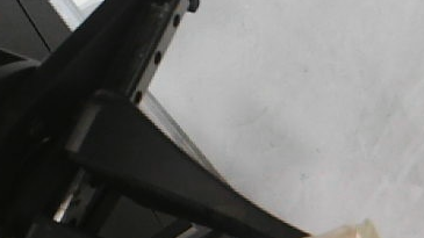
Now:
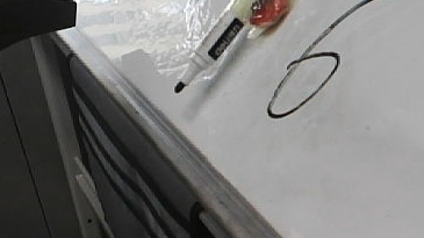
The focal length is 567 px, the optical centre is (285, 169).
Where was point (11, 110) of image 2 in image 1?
hidden
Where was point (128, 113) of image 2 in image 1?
hidden
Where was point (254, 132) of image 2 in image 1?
hidden
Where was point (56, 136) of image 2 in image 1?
hidden
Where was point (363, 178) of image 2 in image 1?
out of view
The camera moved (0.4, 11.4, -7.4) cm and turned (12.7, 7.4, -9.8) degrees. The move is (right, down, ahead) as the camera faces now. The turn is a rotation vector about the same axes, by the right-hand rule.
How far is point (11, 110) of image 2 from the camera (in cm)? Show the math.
Same point in image 1: hidden, so can't triangulate
Depth by eye ~ 106.9 cm
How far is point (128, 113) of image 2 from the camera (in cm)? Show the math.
Same point in image 1: hidden, so can't triangulate
Depth by eye ~ 40.3 cm
